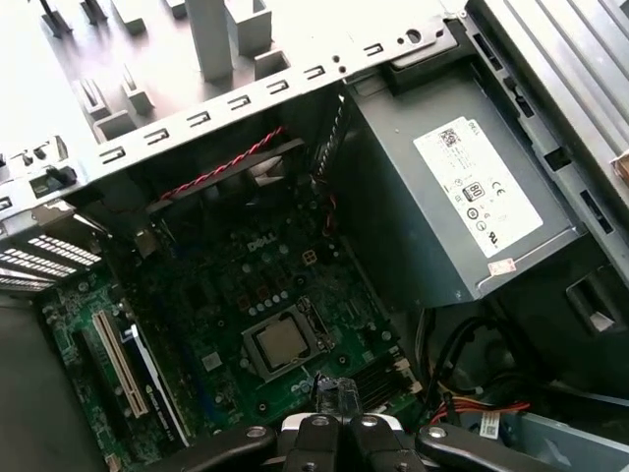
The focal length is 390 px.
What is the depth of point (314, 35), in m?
0.422
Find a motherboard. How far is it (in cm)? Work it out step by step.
Location: (201, 336)
Opposite edges: (67, 368), (375, 295)
Apparent span = sqrt((375 - 67)^2 + (368 - 295)^2) = 317 px
True span ≈ 25.3 cm
Depth = focal length * true span / apparent span = 390 * 25.3 / 317 = 31.1 cm
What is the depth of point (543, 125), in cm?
22.3
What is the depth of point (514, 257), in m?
0.213
